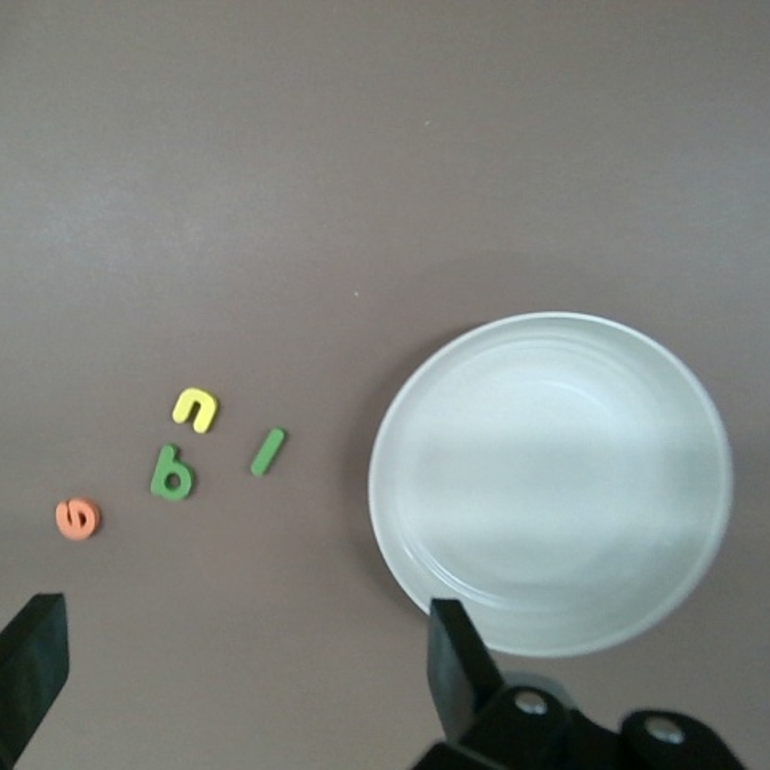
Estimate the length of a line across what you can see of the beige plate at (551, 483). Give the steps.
Real size: about 20.1 cm
Edges: (397, 395), (705, 570)
Apparent size = sqrt((705 - 397)^2 + (570 - 395)^2) = 354 px
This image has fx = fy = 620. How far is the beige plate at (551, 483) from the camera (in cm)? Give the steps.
Depth = focal length * real size / apparent size = 620 * 20.1 / 354 = 35.2 cm
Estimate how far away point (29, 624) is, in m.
0.13
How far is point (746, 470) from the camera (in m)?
0.36
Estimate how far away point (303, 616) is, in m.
0.40
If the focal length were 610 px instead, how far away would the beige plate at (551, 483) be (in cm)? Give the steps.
Depth = focal length * real size / apparent size = 610 * 20.1 / 354 = 34.6 cm
